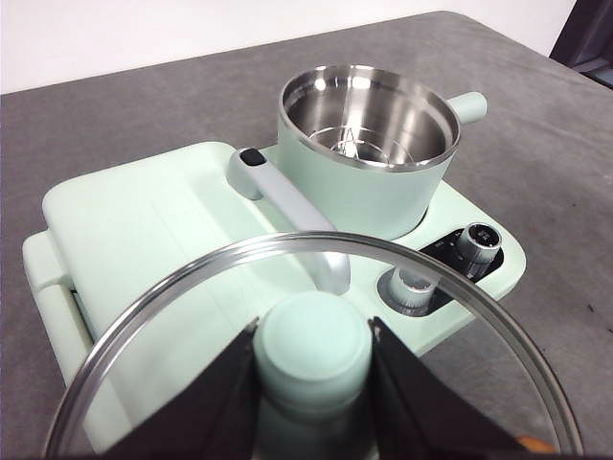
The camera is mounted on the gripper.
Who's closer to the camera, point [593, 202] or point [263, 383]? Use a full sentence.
Measured from the camera, the closer of point [593, 202] and point [263, 383] is point [263, 383].
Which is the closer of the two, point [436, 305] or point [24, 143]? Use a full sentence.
Between point [24, 143] and point [436, 305], the nearer to the camera turns out to be point [436, 305].
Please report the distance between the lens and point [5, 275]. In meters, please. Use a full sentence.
Measured from the camera, point [5, 275] is 0.383 m away.
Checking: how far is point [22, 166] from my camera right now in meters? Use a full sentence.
Seen from the camera, point [22, 166] lies at a depth of 0.480 m.
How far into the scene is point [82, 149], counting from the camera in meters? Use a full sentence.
Measured from the camera, point [82, 149] is 0.508 m away.
